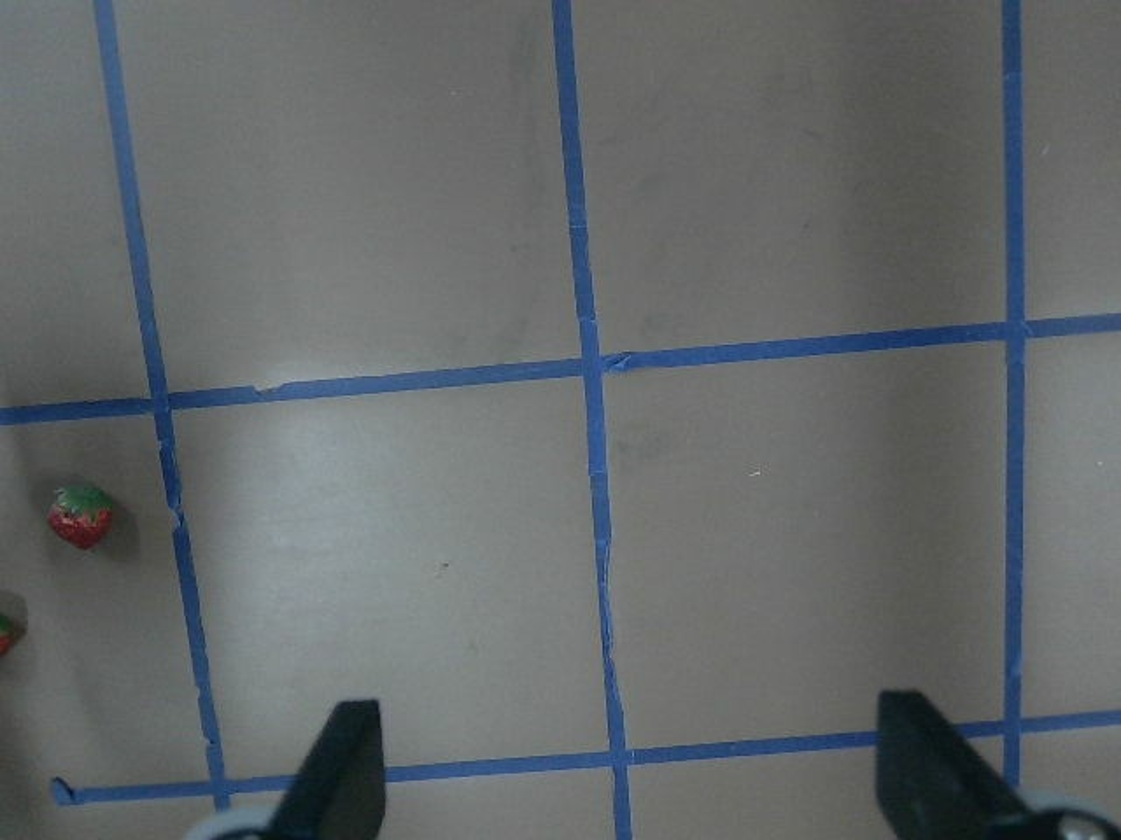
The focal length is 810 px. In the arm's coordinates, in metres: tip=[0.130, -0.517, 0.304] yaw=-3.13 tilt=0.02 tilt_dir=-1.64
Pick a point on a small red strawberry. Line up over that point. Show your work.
Small red strawberry: at (79, 517)
Going straight down, the gripper lands at: (589, 478)
Offset right in the picture ≈ -0.276 m
Offset up in the picture ≈ -0.011 m
Picture right, in the arm's axes = (cos(yaw), sin(yaw)) = (cos(-3.13), sin(-3.13)) = (-1.000, -0.012)
Picture up, in the arm's axes = (-sin(yaw), cos(yaw)) = (0.012, -1.000)
Move = offset right × picture right + offset up × picture up = -0.276 × (-1.000, -0.012) + (-0.011) × (0.012, -1.000) = (0.276, 0.014) m
New position = tip + move = (0.130, -0.517) + (0.276, 0.014) = (0.406, -0.503) m
Distance to move = √(0.276² + 0.014²) = 0.276 m
Lined up already (within 0.02 m)? 0.276 ≥ 0.02, so no
